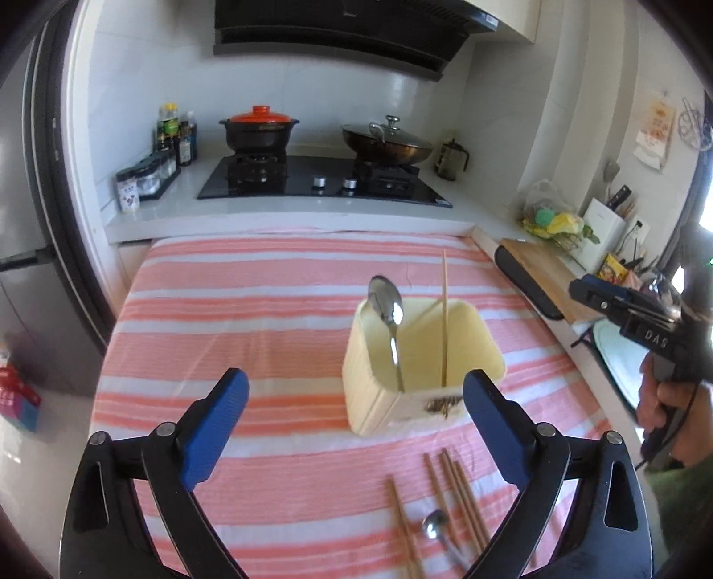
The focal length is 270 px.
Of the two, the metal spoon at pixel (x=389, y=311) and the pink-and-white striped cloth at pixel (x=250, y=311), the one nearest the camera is the metal spoon.
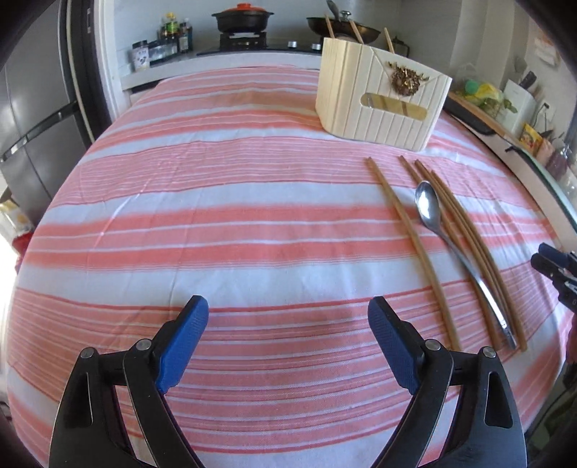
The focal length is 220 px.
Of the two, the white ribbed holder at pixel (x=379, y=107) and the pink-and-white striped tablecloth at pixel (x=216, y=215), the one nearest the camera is the pink-and-white striped tablecloth.
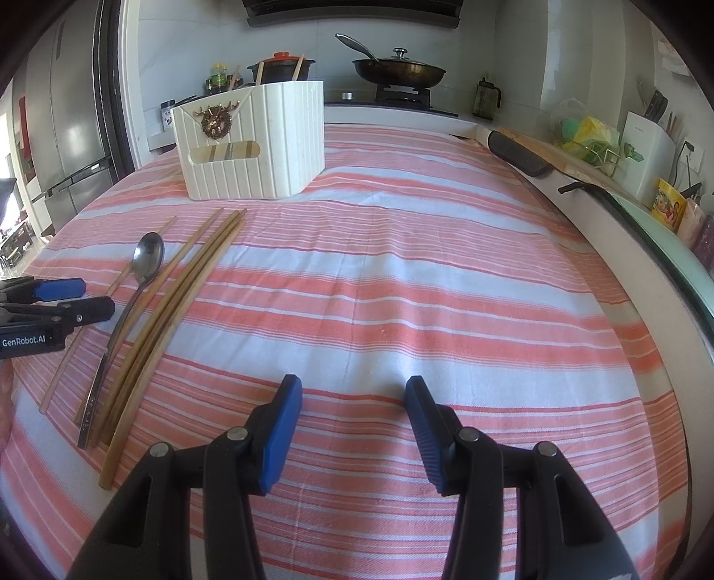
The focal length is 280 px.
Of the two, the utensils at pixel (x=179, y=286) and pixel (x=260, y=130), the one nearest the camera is the utensils at pixel (x=179, y=286).
